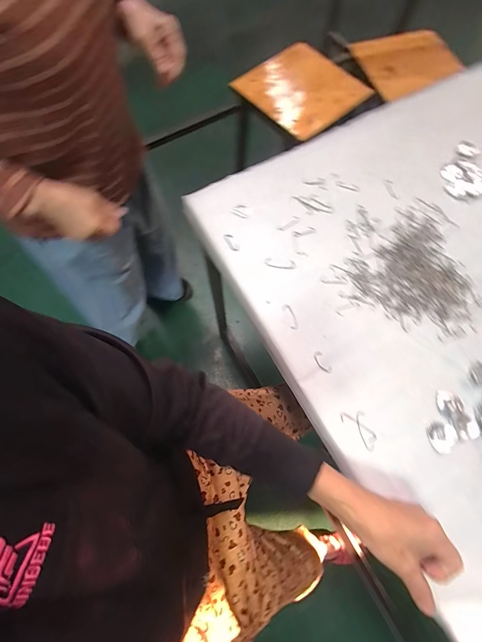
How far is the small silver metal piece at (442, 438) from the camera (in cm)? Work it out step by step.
Opposite edges: (442, 422), (442, 454)
Actual span ~ 4.4 cm
Span in the image = 454 - 422 = 32 px
Focal length ~ 300 px
Depth = focal length * actual span / span in the image = 300 * 4.4 / 32 = 41.2 cm
